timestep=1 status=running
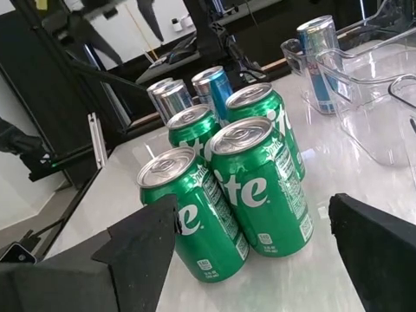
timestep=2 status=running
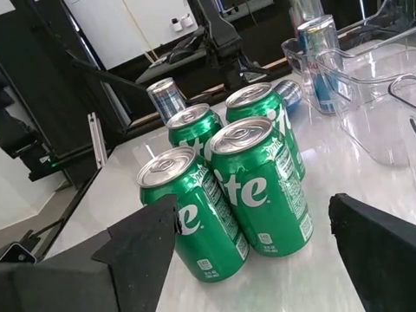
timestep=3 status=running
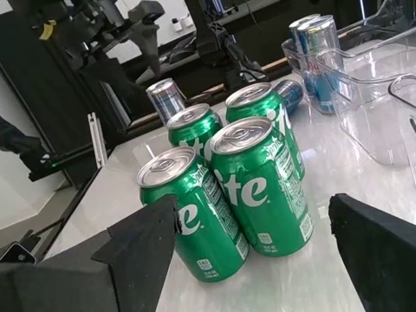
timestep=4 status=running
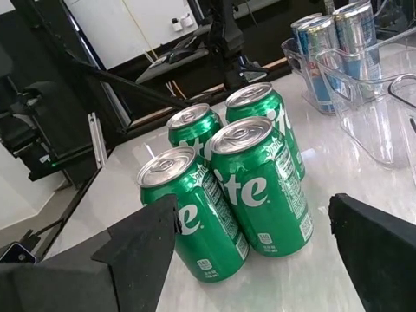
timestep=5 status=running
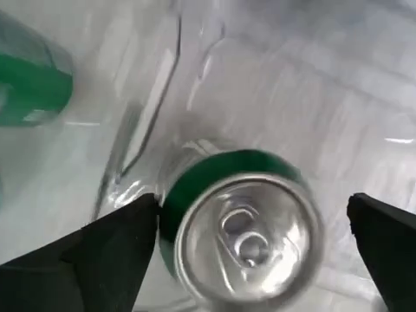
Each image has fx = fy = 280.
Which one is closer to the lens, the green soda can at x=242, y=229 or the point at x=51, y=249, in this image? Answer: the point at x=51, y=249
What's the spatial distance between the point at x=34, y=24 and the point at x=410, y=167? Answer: 33.6 cm
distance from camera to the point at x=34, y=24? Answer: 21.6 cm
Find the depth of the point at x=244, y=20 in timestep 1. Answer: 123.3 cm
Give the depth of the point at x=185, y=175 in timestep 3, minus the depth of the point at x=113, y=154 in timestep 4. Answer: -55.6 cm
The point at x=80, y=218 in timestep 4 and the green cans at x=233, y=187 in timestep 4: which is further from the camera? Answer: the point at x=80, y=218 in timestep 4
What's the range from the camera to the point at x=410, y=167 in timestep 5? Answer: 24.8 cm
